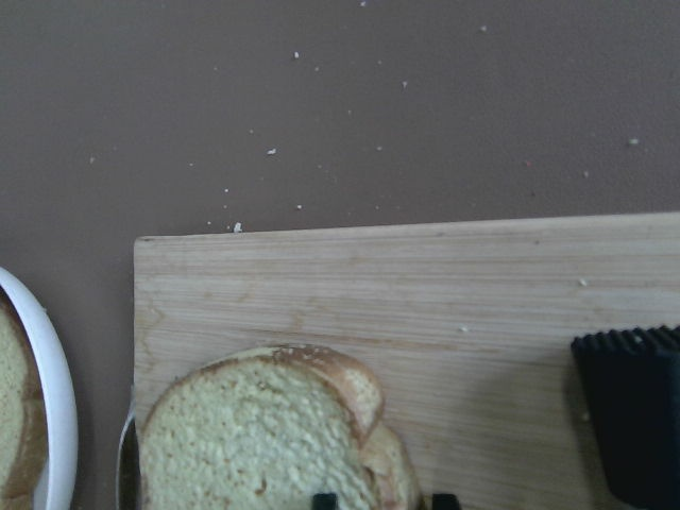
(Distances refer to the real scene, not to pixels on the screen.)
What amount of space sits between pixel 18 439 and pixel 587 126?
0.304m

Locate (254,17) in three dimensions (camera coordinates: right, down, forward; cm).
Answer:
(-3.8, -10.4, 21.6)

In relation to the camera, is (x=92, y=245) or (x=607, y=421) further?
(x=92, y=245)

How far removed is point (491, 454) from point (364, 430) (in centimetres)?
3.8

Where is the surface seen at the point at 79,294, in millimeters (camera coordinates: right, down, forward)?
(-143, 23, 268)

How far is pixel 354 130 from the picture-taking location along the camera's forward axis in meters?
0.190

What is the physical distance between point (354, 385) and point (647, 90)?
12.3 centimetres

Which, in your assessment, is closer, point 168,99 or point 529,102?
point 529,102

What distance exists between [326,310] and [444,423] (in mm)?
54

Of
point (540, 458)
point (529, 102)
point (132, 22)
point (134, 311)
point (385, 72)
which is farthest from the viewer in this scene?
point (132, 22)

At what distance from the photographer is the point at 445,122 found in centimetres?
17.2

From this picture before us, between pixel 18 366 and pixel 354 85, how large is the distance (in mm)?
225

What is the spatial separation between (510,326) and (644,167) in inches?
2.39

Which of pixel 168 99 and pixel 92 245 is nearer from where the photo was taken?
pixel 168 99

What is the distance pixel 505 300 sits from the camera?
14.4 centimetres

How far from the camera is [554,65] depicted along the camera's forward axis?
0.156 metres

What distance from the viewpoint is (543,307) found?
13.9 cm

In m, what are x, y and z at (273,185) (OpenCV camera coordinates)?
(-0.029, -0.029, 0.208)

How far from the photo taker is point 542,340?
139 millimetres

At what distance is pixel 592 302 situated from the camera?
0.437 ft

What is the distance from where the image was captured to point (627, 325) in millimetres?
129

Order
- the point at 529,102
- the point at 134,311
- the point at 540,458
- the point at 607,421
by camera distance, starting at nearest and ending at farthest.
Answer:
the point at 607,421
the point at 540,458
the point at 529,102
the point at 134,311

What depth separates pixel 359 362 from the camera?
0.165 metres
